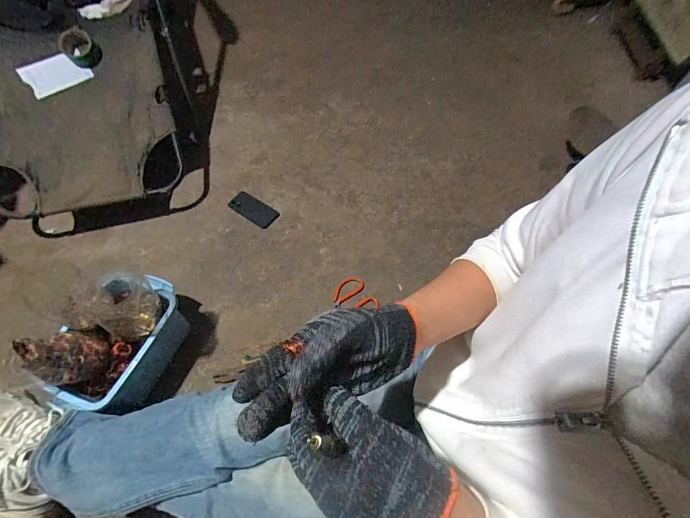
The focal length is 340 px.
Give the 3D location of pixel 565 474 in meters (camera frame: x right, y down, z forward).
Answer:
(0.151, 0.147, 0.230)

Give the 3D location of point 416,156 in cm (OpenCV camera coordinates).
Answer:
(25.2, -36.0, 118.3)

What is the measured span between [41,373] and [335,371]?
0.657 metres

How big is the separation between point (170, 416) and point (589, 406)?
580 mm

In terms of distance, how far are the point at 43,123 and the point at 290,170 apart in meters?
0.641

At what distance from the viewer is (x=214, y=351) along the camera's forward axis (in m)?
0.839

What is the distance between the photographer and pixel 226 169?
3.517ft

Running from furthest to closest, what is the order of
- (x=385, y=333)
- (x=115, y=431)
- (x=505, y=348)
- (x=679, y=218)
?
1. (x=115, y=431)
2. (x=505, y=348)
3. (x=385, y=333)
4. (x=679, y=218)

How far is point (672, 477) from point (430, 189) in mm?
1015

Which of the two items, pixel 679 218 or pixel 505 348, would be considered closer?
pixel 679 218

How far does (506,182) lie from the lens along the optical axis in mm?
1198

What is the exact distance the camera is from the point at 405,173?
3.798ft

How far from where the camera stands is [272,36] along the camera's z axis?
4.594 feet

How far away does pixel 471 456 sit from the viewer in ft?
1.009

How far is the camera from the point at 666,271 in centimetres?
19.3

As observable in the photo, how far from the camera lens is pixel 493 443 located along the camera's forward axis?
30.1cm

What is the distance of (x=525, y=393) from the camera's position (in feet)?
0.946

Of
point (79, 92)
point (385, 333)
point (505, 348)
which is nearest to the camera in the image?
point (385, 333)

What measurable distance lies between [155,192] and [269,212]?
306 mm

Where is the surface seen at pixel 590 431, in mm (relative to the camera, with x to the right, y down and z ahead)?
(166, 116, 227)

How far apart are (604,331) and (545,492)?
0.394ft

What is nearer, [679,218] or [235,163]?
[679,218]

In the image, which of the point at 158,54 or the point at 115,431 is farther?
the point at 158,54
